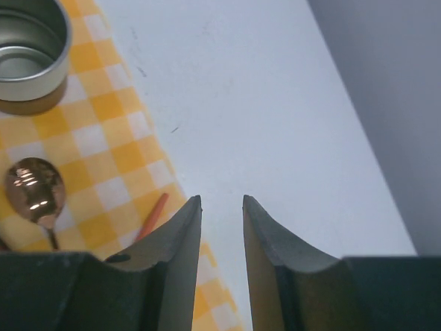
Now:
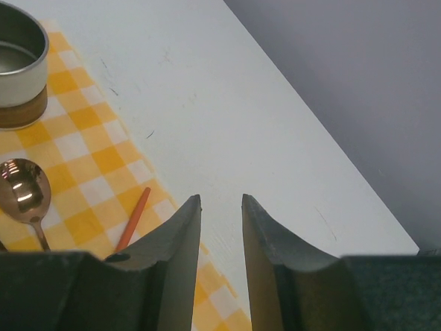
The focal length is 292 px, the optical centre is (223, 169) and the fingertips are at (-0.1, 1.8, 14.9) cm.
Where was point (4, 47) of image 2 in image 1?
[19, 17]
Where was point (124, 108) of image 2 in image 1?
[151, 94]
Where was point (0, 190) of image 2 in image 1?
[13, 189]
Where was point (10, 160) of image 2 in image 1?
[24, 160]
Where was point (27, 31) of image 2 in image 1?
[46, 8]
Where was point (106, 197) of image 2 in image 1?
[121, 200]
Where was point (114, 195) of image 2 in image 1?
[130, 199]
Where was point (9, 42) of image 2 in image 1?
[26, 13]
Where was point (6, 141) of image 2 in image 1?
[21, 130]
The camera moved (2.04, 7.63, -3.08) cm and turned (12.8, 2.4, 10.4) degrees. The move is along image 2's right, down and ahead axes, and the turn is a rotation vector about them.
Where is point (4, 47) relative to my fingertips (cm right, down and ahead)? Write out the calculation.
Match in image 1: (19, 17)
Lens distortion: small
With the camera's turn undone = (19, 17) rotated by (-12.8, -2.4, -10.4) degrees = (-2, 126)
Parallax in y = 126 − 47 = 79 px
Pixels from centre = 126 − 169 = -43 px
Depth = (focal length × move down − pixels from centre × move ahead) ÷ parallax = (292 × 7.63 − (-43) × (-3.08)) ÷ 79 = (2227.96 − 132.44) ÷ 79 = 2095.52 ÷ 79 = 26.5 cm
Right of the camera ≈ -20.2 cm
Down from the camera ≈ -11.3 cm
From the fingertips = (right, down, depth) − fingertips = (-20.2, -11.3, 26.5) − (-0.1, 1.8, 14.9) = (-20.1, -13.1, 11.6) cm
Is that point where the fingertips would close? no
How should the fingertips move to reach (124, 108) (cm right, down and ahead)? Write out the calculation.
Match in image 1: (151, 94)
Lens distortion: small
With the camera's turn undone = (151, 94) rotated by (-12.8, -2.4, -10.4) degrees = (134, 175)
Parallax in y = 175 − 108 = 67 px
Pixels from centre = 175 − 169 = 6 px
Depth = (focal length × move down − pixels from centre × move ahead) ÷ parallax = (292 × 7.63 − 6 × (-3.08)) ÷ 67 = (2227.96 − (-18.48)) ÷ 67 = 2246.44 ÷ 67 = 33.5 cm
Right of the camera = (x − centre x) × depth ÷ focal length = (124 − 223) × 33.5 ÷ 292 = -11.4 cm
Down from the camera = (y − centre y) × depth ÷ focal length = (108 − 169) × 33.5 ÷ 292 = -7.0 cm
From the fingertips = (right, down, depth) − fingertips = (-11.4, -7.0, 33.5) − (-0.1, 1.8, 14.9) = (-11.3, -8.8, 18.6) cm
Is that point where the fingertips would close? no
